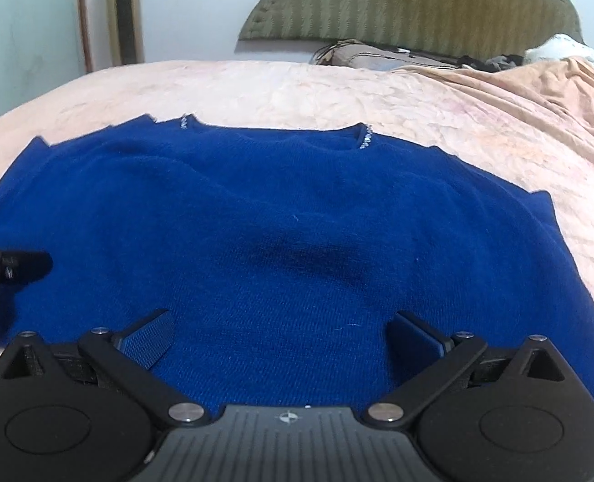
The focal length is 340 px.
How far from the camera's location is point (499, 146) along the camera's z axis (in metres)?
0.319

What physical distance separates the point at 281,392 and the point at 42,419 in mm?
85

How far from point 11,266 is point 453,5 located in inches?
64.12

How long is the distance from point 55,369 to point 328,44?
57.50 inches

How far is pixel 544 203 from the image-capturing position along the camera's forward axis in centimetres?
21.3

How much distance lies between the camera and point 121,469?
0.038 metres

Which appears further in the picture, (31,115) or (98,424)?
(31,115)

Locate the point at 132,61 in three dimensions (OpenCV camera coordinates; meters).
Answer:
(-0.614, -0.673, 1.026)

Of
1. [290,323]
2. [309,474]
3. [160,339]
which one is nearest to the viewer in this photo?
[309,474]

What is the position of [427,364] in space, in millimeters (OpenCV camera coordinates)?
(41, 39, 96)

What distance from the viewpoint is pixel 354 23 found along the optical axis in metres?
1.161

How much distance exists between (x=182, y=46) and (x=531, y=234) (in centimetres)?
147.2

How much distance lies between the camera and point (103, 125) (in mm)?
331

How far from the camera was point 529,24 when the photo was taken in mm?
1084

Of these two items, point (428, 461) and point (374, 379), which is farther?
point (374, 379)

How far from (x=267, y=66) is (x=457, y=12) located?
1.144 metres

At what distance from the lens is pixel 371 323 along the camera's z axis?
0.140 meters

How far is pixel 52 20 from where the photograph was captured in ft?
2.764

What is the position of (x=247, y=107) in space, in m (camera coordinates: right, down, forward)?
(-0.057, -0.154, 0.367)

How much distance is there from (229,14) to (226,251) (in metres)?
1.372

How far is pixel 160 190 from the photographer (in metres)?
0.188

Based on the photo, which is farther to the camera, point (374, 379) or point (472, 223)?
point (472, 223)

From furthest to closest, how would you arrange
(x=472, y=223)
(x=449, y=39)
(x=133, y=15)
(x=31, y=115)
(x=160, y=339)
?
(x=449, y=39) > (x=133, y=15) > (x=31, y=115) > (x=472, y=223) > (x=160, y=339)
